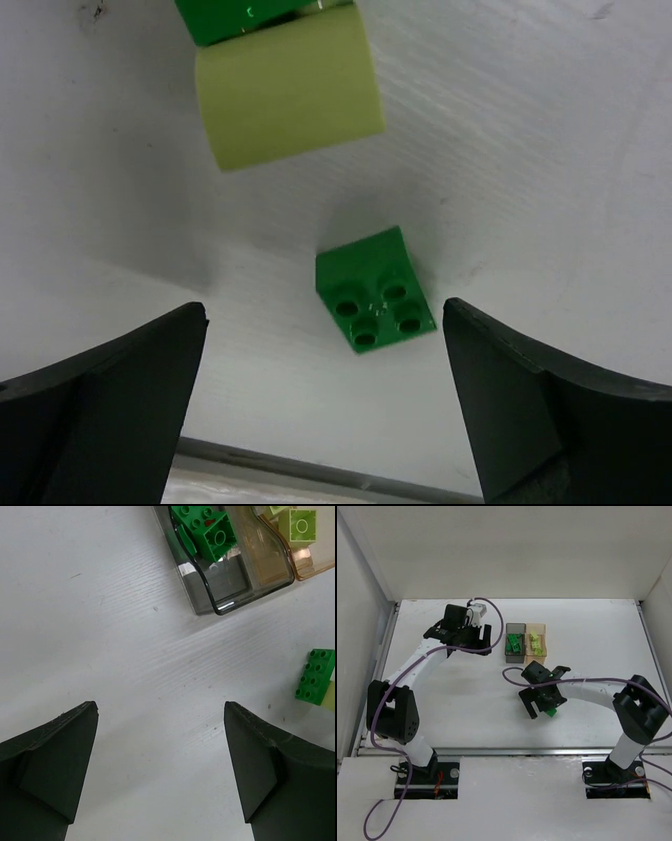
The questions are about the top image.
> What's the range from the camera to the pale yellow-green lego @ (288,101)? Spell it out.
seven centimetres
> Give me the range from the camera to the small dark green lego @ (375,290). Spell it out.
thirteen centimetres
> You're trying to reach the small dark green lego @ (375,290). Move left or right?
right
